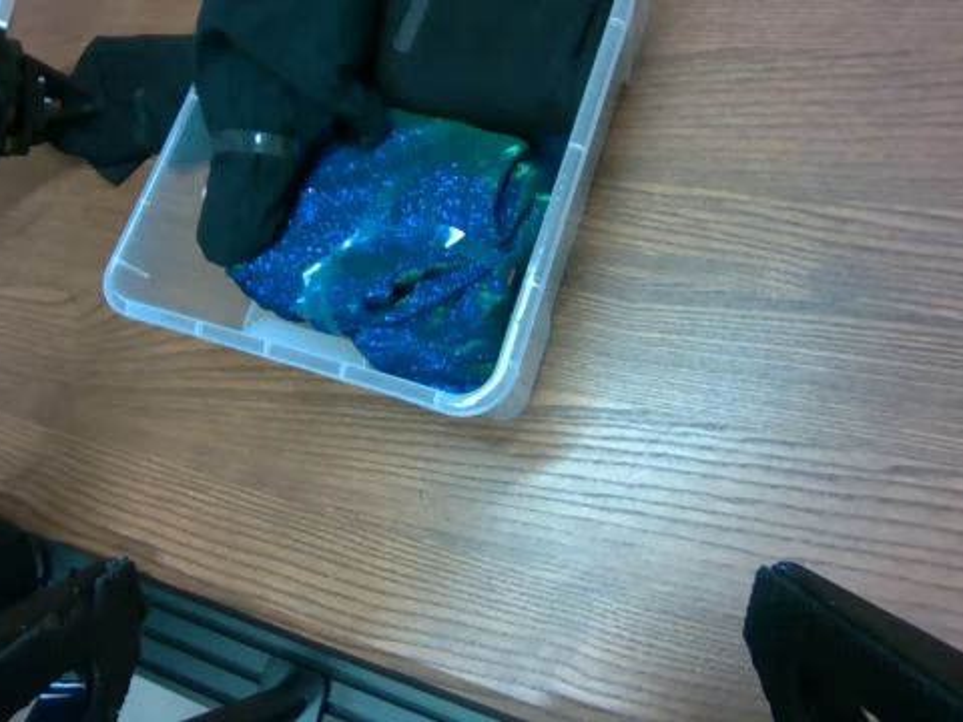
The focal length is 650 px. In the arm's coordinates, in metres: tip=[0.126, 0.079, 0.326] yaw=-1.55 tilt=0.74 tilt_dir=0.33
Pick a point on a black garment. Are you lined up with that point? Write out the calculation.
Black garment: pixel (281, 49)
Going straight down, the gripper lands at: (589, 555)
Error right in the picture ≈ -0.162 m
Error up in the picture ≈ 0.300 m
Picture right, in the arm's axes = (cos(yaw), sin(yaw)) = (cos(-1.55), sin(-1.55)) = (0.021, -1.000)
Picture up, in the arm's axes = (-sin(yaw), cos(yaw)) = (1.000, 0.021)
Move = error right * picture right + error up * picture up = -0.162 * (0.021, -1.000) + 0.300 * (1.000, 0.021) = (0.297, 0.168) m
Goal = tip + move = (0.126, 0.079) + (0.297, 0.168) = (0.423, 0.247) m
Distance to move = sqrt(0.297^2 + 0.168^2) = 0.341 m
Lined up (within 0.02 m)? 0.341 >= 0.02, so no
